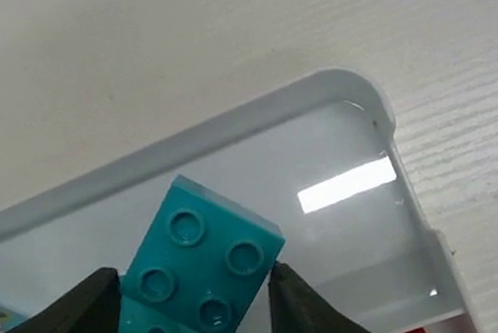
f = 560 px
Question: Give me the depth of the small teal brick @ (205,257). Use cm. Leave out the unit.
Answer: 14.8

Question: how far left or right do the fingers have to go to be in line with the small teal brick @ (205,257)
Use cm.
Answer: right 0.3

